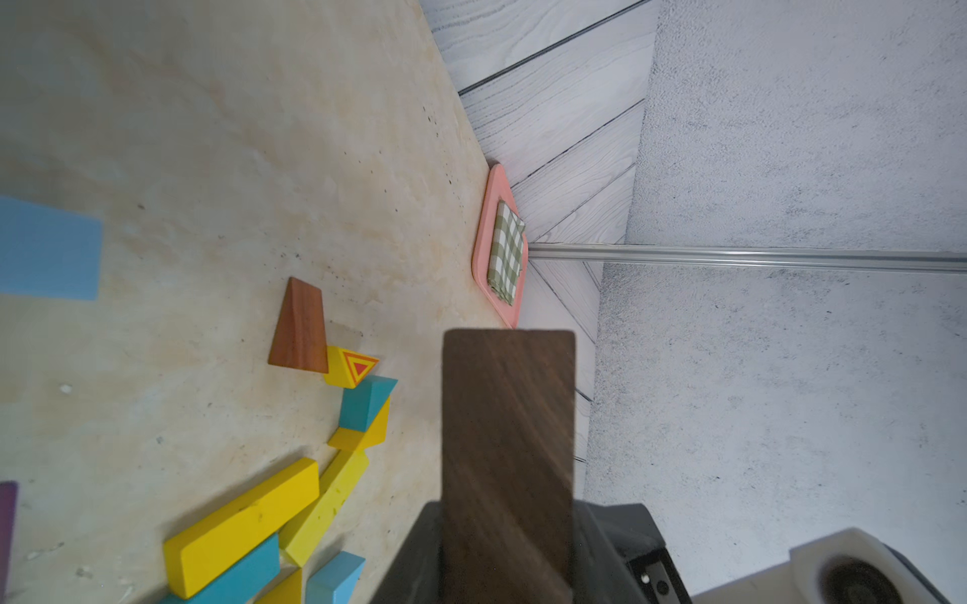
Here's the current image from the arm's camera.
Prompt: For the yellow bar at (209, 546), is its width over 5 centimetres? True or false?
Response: false

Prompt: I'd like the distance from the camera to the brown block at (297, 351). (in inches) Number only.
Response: 9.2

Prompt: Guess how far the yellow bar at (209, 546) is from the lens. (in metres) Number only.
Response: 0.193

